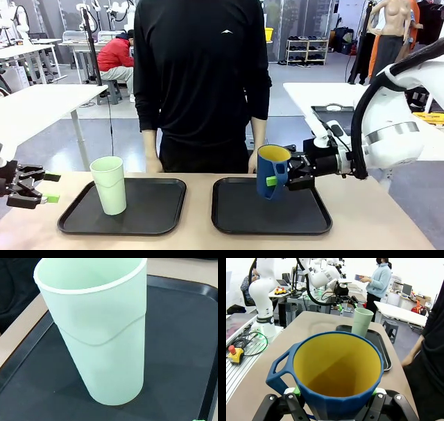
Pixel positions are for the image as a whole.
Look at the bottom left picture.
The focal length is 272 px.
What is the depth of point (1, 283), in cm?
48.3
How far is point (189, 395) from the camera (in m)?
0.291
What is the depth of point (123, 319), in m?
0.199
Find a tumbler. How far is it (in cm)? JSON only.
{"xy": [98, 321], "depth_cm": 19.1}
